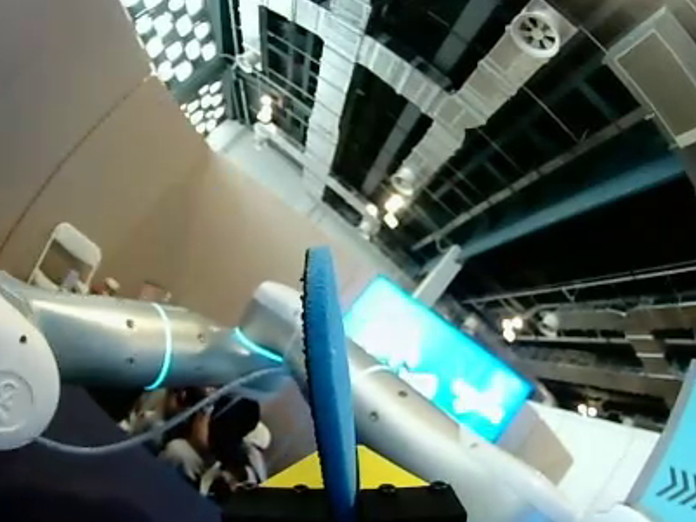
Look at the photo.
Input: Depth reading at pixel (497, 325) (metres)? Leave out the unit.
Output: 9.90
Input: Depth reading at pixel (559, 174) (metres)? Leave out the unit.
Output: 5.70
Input: Depth reading at pixel (285, 238) (metres)? Leave out the unit.
Output: 2.33
